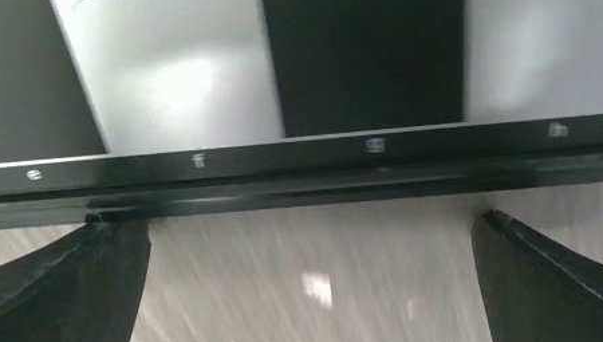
Between the spot at (x=477, y=331) and the spot at (x=550, y=105), the one lying at greater depth is the spot at (x=477, y=331).
From the lens, the spot at (x=95, y=121) is about twelve centimetres away.
The spot at (x=586, y=79) appears at a camera distance of eleven centimetres.
In camera coordinates, the spot at (x=251, y=230) has a depth of fifteen centimetres.
The estimated distance from the spot at (x=95, y=121) to the spot at (x=251, y=230) is five centimetres.
From the spot at (x=586, y=79) to the spot at (x=477, y=331) it is nine centimetres.
